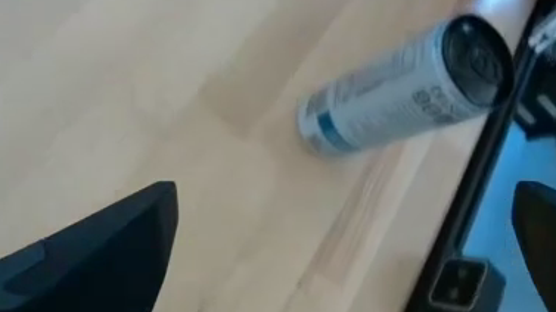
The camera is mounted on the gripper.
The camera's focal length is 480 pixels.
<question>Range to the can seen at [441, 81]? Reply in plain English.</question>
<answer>24.8 cm or so.</answer>
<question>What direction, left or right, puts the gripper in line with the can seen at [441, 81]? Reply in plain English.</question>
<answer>Confirmed: right.</answer>
